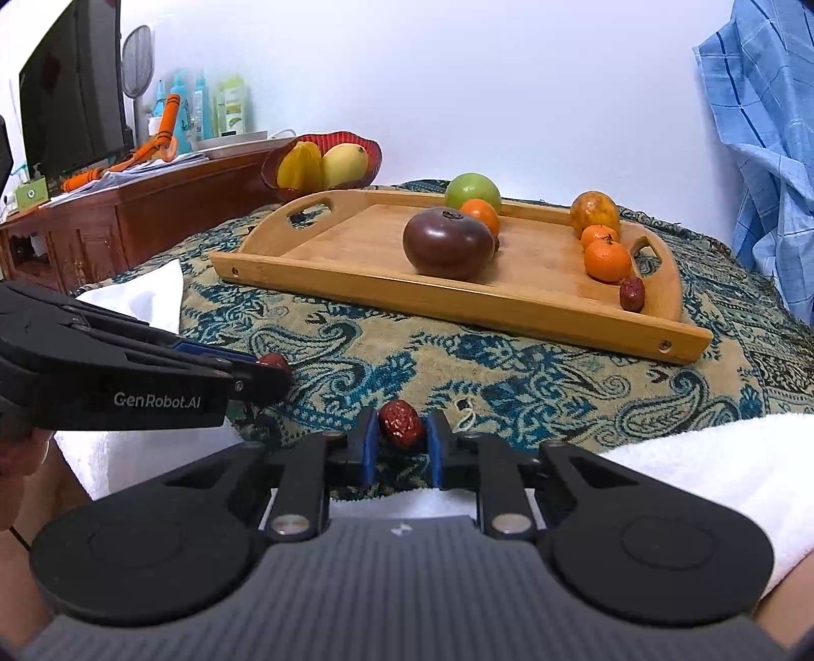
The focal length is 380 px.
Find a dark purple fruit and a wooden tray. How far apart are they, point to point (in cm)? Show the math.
Dark purple fruit: pixel (445, 242), depth ≈ 25.3 cm
Wooden tray: pixel (583, 308), depth ≈ 20.3 cm
Difference across the image ≈ 8.9 cm
Depth difference = 25.3 − 20.3 = 5.0 cm
Distance = √(difference across the image² + depth difference²) = √(8.9² + 5.0²) = 10.2 cm
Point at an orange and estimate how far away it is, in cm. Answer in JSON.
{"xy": [609, 262], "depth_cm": 26.5}
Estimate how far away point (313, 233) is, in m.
0.379
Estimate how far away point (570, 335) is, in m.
0.216
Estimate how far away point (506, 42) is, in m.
0.590
